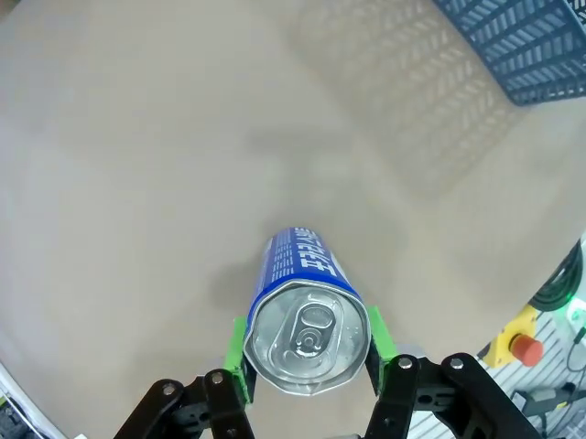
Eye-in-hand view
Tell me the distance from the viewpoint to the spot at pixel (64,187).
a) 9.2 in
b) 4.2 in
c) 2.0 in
a) 9.2 in
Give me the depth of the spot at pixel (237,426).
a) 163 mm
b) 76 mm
b) 76 mm
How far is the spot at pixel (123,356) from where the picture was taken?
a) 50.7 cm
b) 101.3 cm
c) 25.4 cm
c) 25.4 cm
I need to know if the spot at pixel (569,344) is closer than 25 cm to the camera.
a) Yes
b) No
b) No
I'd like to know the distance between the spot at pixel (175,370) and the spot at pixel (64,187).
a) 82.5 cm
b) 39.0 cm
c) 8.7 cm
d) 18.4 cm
d) 18.4 cm
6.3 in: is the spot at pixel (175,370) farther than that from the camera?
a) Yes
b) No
a) Yes
